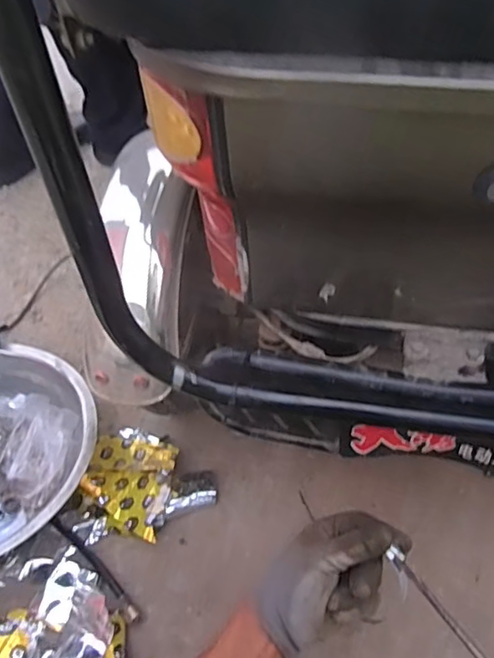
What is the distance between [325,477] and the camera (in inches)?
30.67

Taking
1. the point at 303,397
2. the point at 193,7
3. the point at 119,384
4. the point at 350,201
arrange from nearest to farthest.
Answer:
the point at 193,7 → the point at 350,201 → the point at 303,397 → the point at 119,384

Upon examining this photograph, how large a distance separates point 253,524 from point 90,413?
0.881ft

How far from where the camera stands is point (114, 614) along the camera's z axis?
0.682 m

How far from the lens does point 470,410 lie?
471mm

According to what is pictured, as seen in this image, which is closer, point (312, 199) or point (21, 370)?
point (312, 199)

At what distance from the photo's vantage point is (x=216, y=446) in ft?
2.715

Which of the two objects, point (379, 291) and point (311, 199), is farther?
point (379, 291)

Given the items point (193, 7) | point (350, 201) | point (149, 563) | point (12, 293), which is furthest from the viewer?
point (12, 293)

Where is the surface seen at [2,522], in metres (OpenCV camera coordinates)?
(-0.317, 0.252, 0.725)

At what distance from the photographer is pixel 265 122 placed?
391 millimetres

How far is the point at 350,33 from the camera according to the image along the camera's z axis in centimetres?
33.8

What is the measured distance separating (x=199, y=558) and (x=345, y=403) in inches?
14.44

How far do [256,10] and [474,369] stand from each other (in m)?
0.331

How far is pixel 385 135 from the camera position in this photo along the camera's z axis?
1.243 feet

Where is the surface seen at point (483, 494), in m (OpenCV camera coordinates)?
(0.324, 0.227, 0.731)

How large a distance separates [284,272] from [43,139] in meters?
0.240

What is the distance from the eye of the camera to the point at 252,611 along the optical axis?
1.482ft

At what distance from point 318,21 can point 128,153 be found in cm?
37.5

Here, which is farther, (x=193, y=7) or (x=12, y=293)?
(x=12, y=293)

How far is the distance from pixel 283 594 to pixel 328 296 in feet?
0.876

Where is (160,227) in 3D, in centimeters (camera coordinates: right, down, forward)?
(-9.0, -10.5, 61.0)

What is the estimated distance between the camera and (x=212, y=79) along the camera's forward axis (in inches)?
14.94
